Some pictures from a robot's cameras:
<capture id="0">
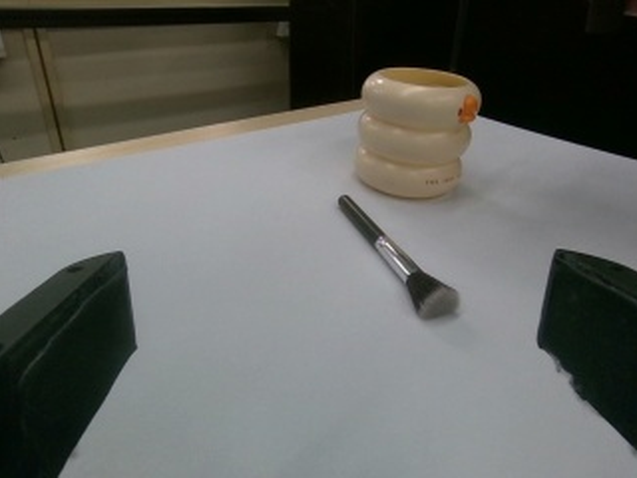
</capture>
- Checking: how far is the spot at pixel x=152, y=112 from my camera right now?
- 1.555 m
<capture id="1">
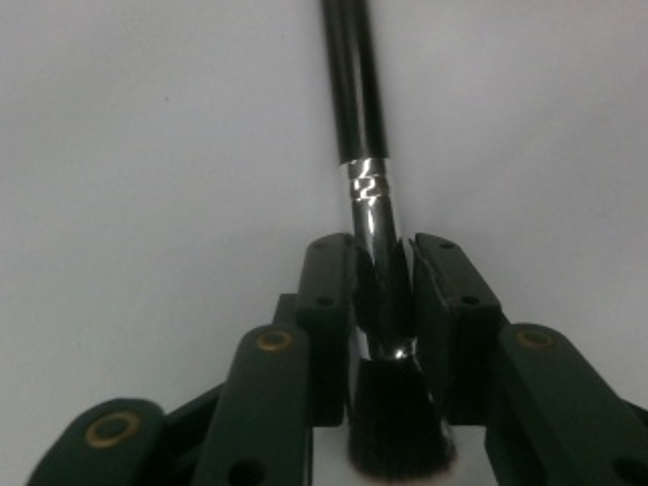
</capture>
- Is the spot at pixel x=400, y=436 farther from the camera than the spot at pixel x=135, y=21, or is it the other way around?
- the spot at pixel x=135, y=21
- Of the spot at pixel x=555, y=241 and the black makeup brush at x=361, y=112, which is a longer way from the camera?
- the spot at pixel x=555, y=241
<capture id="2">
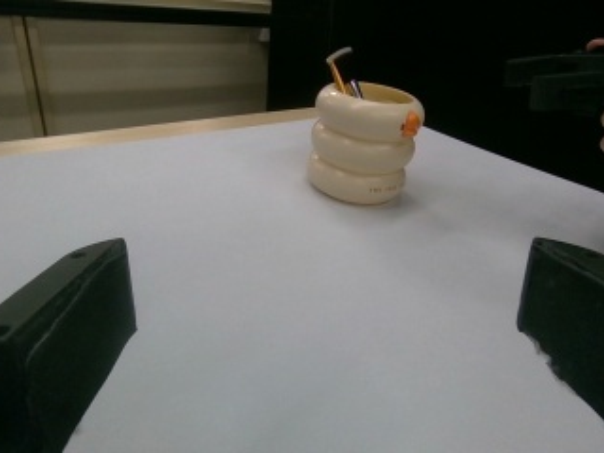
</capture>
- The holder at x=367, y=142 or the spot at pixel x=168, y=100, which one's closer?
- the holder at x=367, y=142
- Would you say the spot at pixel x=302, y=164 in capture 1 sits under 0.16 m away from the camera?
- yes
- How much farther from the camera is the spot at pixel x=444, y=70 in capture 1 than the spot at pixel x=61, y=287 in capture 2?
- 0.046 m
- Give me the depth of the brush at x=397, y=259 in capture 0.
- 0.296 m
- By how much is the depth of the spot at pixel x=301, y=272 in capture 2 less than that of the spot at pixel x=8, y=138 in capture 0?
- 0.947 m
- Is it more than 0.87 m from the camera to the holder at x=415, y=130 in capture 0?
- no
